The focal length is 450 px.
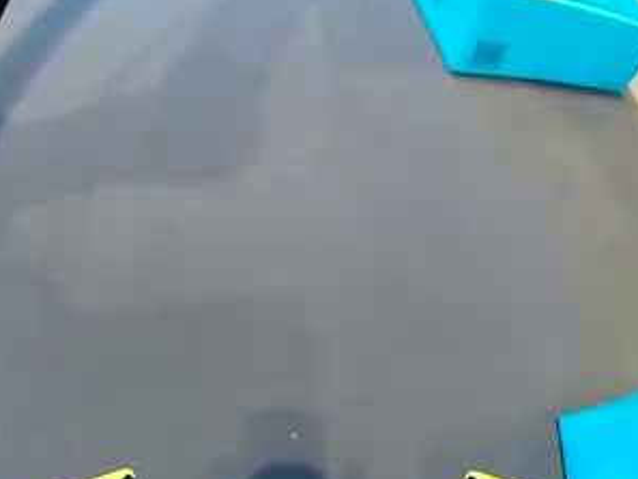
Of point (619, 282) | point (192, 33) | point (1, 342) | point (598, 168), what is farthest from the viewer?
point (192, 33)

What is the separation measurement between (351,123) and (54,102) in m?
0.36

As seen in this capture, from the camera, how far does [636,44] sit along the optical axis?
455 millimetres

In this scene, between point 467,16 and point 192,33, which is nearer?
point 467,16

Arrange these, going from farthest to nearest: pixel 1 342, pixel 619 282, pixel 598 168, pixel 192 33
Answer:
pixel 192 33, pixel 598 168, pixel 619 282, pixel 1 342

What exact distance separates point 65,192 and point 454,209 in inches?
15.72

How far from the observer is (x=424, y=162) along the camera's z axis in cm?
46.1

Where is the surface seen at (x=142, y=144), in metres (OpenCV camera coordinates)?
(-0.184, -0.106, 0.449)

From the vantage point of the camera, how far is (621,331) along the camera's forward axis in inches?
15.74

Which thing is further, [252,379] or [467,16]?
[467,16]

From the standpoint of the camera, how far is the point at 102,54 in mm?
511

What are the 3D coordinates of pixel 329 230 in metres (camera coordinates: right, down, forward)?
(0.010, -0.008, 0.419)

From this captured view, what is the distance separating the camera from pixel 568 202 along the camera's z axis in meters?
0.46

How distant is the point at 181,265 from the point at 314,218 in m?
0.13

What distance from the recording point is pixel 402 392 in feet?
1.19

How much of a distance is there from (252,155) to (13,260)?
0.882 feet

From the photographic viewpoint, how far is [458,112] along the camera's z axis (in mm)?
496

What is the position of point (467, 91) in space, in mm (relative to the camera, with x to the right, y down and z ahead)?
(179, -186, 513)

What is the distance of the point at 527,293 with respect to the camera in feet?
1.34

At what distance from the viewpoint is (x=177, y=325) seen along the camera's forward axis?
372 millimetres

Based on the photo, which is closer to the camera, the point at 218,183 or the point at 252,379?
the point at 252,379

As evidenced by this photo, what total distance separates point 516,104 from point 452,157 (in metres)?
0.14

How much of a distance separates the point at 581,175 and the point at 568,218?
0.242ft
